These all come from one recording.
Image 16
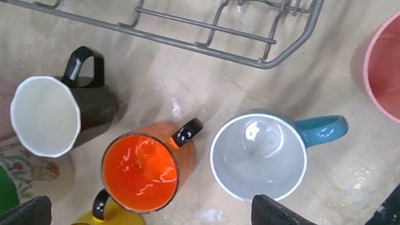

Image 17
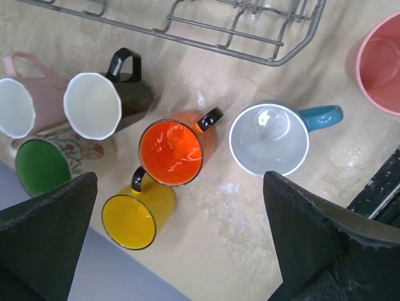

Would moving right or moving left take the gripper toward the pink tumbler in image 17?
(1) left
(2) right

(2)

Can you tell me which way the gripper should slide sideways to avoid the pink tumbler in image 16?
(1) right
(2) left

(2)

